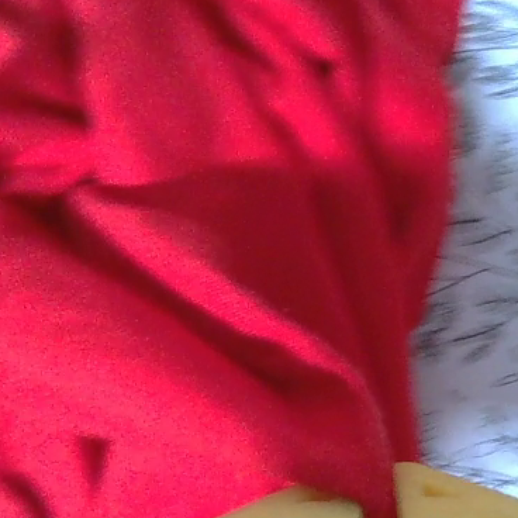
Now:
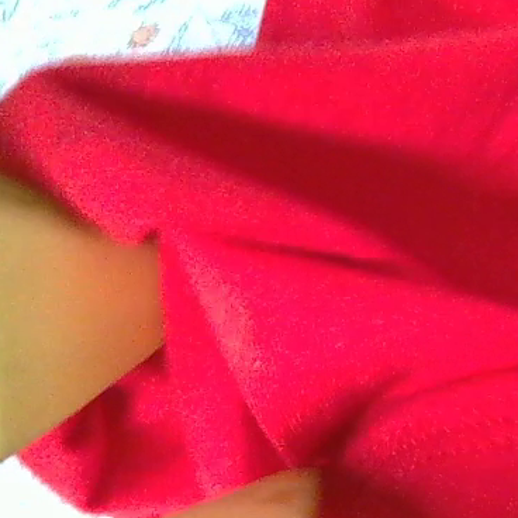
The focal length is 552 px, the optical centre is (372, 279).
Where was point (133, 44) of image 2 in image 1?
out of view
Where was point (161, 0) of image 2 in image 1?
out of view
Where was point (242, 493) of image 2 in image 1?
on the gripper
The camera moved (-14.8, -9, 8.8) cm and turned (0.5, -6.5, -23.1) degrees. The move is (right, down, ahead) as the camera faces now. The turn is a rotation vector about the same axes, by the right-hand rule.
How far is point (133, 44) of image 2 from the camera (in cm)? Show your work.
Same point in image 1: out of view, so can't triangulate
Depth by eye ≈ 30.2 cm
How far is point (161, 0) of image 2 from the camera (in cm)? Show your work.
Same point in image 1: out of view, so can't triangulate
Depth by eye ≈ 30.4 cm
